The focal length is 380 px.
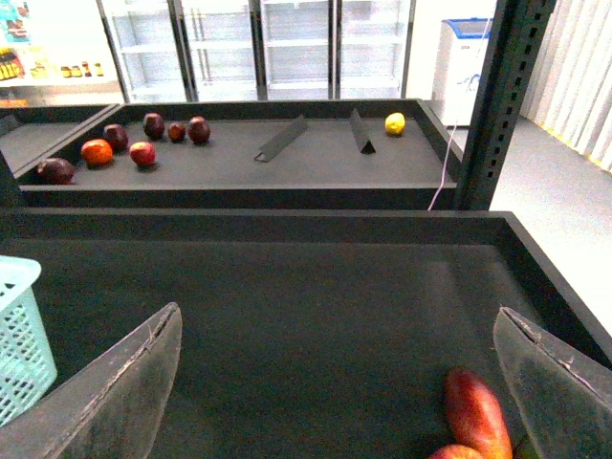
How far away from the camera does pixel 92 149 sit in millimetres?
1153

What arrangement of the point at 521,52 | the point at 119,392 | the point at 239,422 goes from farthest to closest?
the point at 521,52
the point at 239,422
the point at 119,392

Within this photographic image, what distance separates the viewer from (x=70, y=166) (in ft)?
3.447

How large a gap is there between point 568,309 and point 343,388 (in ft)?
1.194

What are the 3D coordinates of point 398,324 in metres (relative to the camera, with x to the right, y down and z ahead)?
(0.153, 0.151, 0.633)

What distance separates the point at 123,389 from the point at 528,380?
87mm

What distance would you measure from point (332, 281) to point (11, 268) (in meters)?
0.492

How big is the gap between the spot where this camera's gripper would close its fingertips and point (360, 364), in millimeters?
504

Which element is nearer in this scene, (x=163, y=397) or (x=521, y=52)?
(x=163, y=397)

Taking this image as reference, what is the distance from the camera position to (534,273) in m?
0.669

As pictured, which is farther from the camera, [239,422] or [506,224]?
[506,224]

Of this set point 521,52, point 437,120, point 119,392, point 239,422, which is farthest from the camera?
point 437,120

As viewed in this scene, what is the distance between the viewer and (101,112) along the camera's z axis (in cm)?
142.1

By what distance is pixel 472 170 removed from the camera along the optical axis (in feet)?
2.572

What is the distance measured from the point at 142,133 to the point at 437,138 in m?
1.052

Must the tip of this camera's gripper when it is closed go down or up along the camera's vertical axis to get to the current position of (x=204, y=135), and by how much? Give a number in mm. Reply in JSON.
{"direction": "up", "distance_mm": 362}

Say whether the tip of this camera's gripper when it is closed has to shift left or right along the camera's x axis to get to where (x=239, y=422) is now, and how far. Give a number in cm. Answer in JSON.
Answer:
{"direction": "left", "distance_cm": 9.5}

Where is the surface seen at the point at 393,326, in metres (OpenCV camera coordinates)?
(0.145, 0.153, 0.632)

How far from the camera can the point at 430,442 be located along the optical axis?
18.15 inches

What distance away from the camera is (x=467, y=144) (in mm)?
784

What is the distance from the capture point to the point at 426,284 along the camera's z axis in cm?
71.4

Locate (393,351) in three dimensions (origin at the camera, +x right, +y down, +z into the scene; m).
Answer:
(0.135, 0.181, 0.587)

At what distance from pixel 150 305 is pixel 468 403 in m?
0.530

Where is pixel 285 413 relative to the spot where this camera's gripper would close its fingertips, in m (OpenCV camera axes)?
(-0.036, 0.217, 0.406)

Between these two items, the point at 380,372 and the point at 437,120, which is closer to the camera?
the point at 380,372

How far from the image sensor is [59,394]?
0.065 m
